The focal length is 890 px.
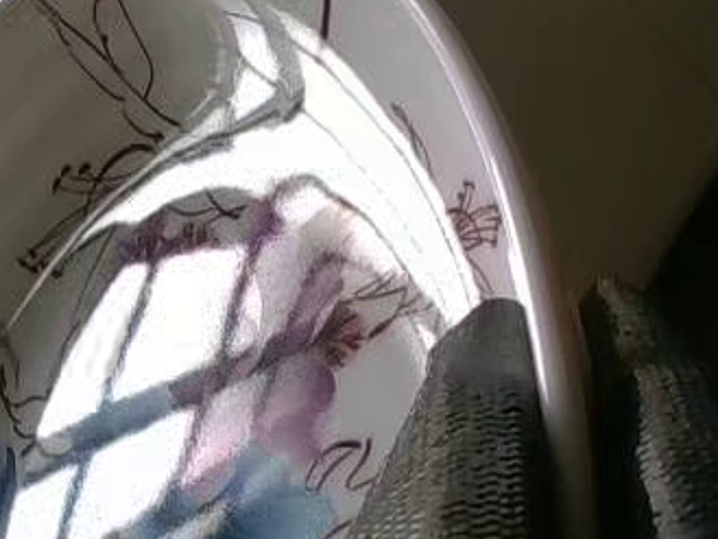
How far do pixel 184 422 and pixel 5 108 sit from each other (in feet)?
0.266

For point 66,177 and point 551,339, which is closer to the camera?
point 551,339

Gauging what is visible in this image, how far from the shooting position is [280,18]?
5.58 inches

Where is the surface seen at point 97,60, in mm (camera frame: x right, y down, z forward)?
(-49, -40, 177)

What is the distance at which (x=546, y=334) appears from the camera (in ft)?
0.244

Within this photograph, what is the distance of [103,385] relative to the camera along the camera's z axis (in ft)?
0.587

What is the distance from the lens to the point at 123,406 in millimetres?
171

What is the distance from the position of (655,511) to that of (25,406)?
0.536 ft

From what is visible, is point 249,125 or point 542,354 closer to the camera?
point 542,354

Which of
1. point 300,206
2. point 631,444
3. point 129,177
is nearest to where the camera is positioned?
point 631,444

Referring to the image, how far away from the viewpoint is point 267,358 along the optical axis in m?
0.142

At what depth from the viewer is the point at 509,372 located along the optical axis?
73 mm

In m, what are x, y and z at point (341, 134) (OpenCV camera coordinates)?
(-0.002, -0.021, 0.139)

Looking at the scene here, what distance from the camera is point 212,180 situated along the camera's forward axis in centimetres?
17.0

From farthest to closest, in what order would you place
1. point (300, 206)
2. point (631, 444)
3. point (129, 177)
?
point (129, 177) → point (300, 206) → point (631, 444)

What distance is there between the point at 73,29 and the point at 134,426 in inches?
2.95

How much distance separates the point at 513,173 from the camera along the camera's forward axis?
8.4 cm

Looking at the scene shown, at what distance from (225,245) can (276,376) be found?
0.106 ft

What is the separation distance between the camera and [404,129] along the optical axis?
0.119 meters

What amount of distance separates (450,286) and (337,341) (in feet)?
0.091

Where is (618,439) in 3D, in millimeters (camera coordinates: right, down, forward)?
(20, 13, 67)

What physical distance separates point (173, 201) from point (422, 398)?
0.370ft
